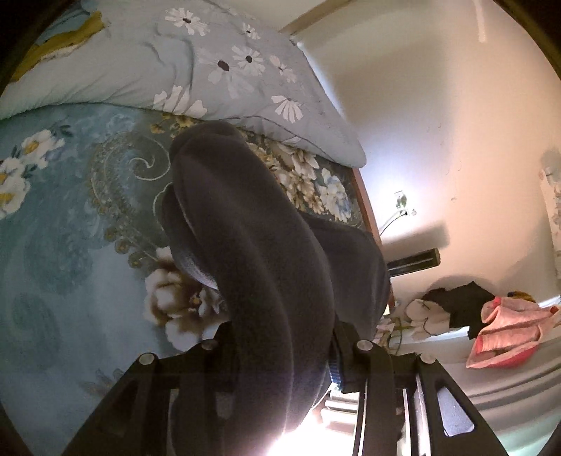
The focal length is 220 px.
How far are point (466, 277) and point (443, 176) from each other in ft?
2.988

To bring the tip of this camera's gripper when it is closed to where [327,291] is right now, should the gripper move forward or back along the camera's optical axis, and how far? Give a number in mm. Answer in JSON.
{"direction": "back", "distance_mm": 29}

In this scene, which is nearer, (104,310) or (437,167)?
(104,310)

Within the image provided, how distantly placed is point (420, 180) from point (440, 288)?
3.189ft

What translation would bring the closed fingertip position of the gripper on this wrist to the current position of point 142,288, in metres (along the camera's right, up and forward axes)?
(-0.195, -0.025, 0.117)

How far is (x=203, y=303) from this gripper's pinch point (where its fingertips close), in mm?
224

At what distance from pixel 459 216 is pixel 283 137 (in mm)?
1732

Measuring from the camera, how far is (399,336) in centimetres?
169.7

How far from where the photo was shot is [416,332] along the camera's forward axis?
1.548 metres

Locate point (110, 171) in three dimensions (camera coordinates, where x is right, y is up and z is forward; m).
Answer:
(-0.268, 0.115, 0.238)

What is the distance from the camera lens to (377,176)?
183.9 cm

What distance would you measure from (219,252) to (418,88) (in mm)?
2415

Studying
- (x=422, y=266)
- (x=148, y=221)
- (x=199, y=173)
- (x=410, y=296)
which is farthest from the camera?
(x=410, y=296)

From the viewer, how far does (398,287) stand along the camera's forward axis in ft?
5.850

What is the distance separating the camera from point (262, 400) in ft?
0.215

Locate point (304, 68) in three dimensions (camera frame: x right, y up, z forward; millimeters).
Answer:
(111, 933, 846)

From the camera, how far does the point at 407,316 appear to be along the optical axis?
1664 mm

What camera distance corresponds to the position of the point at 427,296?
1.542m

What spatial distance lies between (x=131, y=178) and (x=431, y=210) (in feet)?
6.617

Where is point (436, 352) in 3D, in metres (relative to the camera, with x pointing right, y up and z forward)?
(1.429, -1.006, 1.444)

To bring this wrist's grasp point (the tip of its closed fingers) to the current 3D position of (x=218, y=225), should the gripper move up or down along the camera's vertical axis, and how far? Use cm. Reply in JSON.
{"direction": "up", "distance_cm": 4.3}

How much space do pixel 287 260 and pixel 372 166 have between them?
2102mm

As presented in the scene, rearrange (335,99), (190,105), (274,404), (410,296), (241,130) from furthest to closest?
(335,99) > (410,296) > (241,130) > (190,105) > (274,404)

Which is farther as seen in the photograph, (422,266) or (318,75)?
(318,75)

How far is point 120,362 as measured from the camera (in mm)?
190

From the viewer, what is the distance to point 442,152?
139.1 cm

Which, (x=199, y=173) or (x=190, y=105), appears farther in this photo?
(x=190, y=105)
